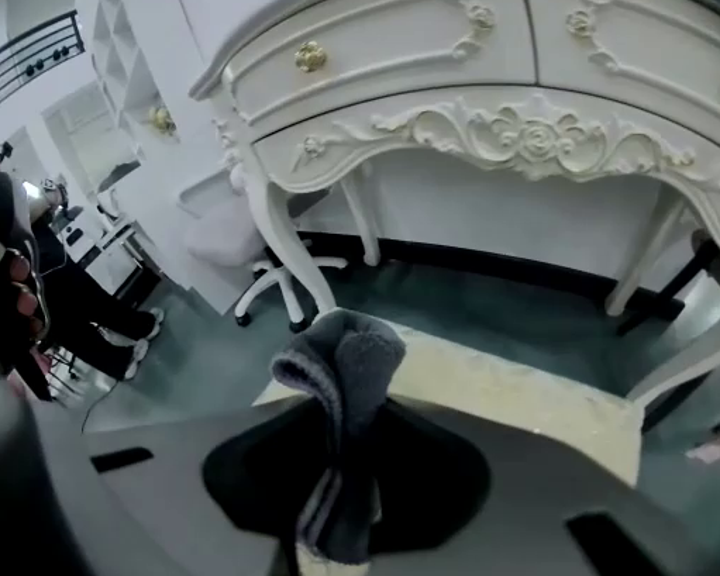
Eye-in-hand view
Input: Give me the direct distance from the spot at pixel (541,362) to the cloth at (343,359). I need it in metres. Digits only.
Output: 0.700
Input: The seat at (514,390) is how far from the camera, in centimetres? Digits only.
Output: 13.3
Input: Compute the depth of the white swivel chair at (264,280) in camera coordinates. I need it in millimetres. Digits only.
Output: 849
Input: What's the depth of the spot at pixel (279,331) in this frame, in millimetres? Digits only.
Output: 813
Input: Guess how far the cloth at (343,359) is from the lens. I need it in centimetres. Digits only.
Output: 9.4
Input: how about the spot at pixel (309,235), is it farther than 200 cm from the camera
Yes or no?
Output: No
